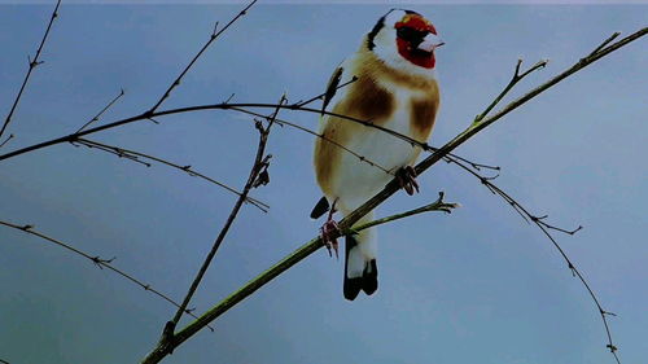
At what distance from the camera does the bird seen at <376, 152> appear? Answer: 47.9 cm.
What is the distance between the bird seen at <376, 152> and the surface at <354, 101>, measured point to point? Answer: 2.4 cm.
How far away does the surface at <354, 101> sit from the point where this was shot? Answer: 48.0 cm.
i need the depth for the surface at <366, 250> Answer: 51.8 cm.
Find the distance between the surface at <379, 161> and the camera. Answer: 48.0 cm.
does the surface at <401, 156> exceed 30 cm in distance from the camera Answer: Yes.
